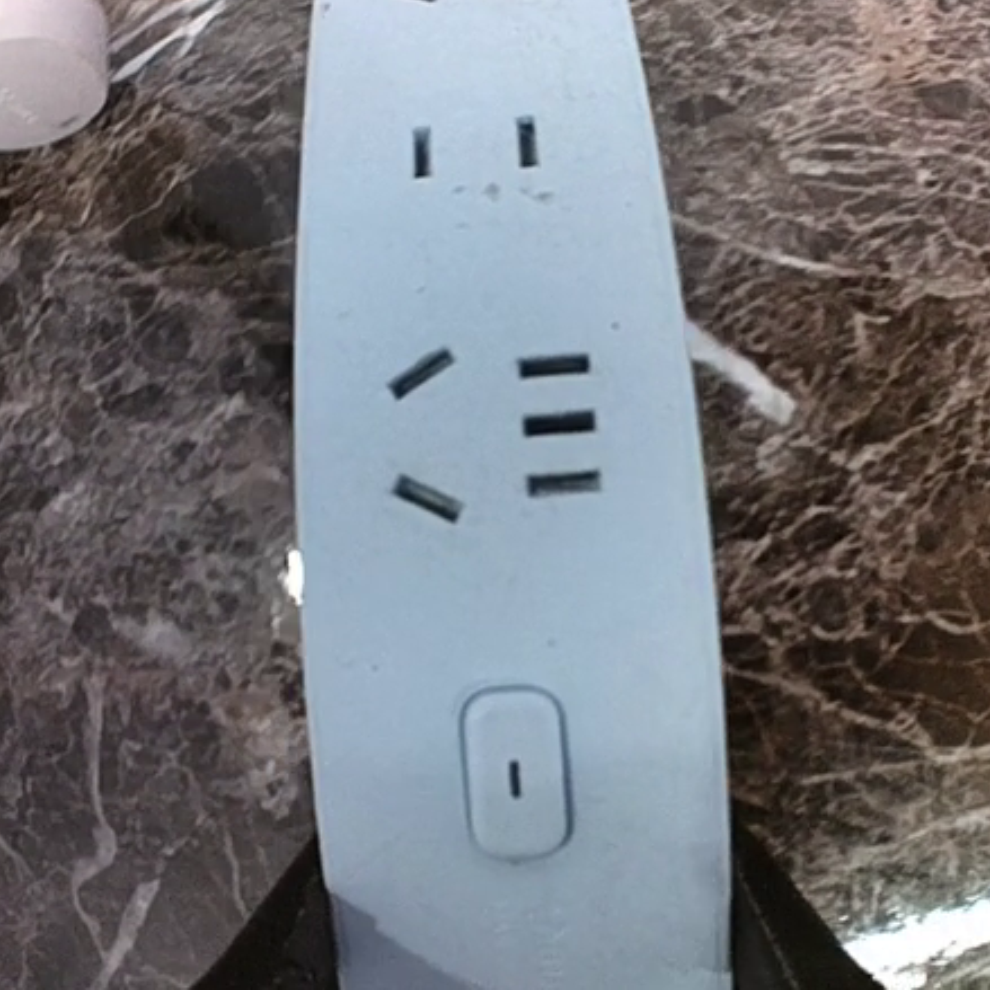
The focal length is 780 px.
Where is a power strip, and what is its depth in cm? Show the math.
Location: (513, 641)
Endpoints: (299, 458), (698, 441)
Size in the image = sqrt((698 - 299)^2 + (458 - 441)^2) = 399 px
Real size ≈ 4.3 cm
Depth = focal length * real size / size in the image = 780 * 4.3 / 399 = 8.4 cm
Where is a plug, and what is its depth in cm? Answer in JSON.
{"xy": [16, 59], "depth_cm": 10.1}
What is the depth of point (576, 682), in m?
0.076
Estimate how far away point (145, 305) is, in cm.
11.8
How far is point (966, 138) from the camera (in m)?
0.113
